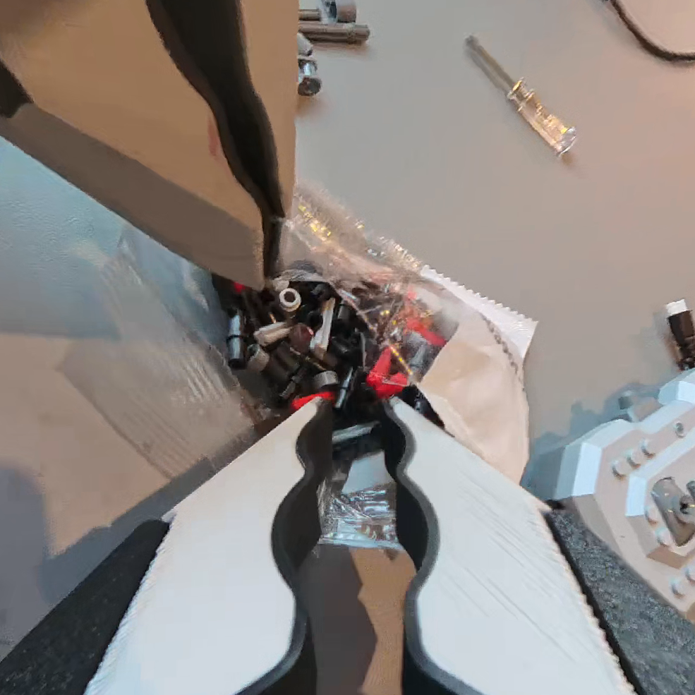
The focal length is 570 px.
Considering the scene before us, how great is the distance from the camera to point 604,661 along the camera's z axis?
64 millimetres

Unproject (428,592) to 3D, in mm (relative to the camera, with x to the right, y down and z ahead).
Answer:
(12, 36, 75)

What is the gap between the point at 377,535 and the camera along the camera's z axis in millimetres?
128

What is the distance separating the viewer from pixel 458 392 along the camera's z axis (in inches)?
5.27

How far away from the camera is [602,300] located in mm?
244

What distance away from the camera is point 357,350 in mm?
160

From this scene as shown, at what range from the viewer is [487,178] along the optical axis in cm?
24.0

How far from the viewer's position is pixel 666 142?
1.000 feet

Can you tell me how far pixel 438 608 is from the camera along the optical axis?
2.86 inches

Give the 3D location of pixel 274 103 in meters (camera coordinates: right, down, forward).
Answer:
(-0.012, -0.038, 0.105)

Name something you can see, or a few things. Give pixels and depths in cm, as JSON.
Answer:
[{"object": "bag", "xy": [317, 344], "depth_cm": 15.1}]
